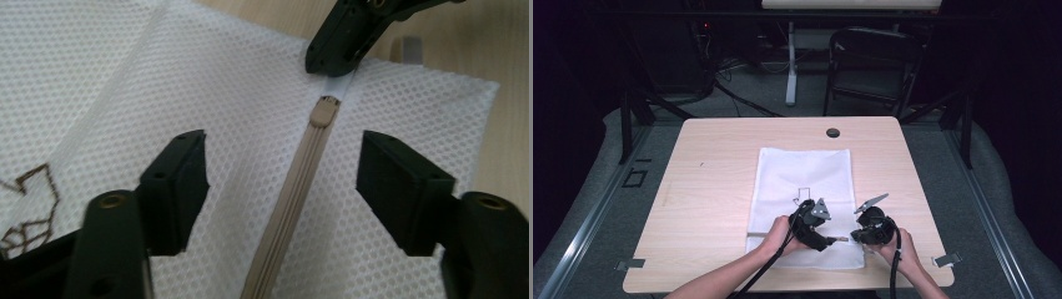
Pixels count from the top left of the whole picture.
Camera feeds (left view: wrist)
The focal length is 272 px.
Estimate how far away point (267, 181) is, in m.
0.133
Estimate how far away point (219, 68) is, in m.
0.155
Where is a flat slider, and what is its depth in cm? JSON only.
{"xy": [323, 112], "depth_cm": 14.9}
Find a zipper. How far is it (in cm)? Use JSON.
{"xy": [294, 200], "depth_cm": 13.1}
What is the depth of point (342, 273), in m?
0.120
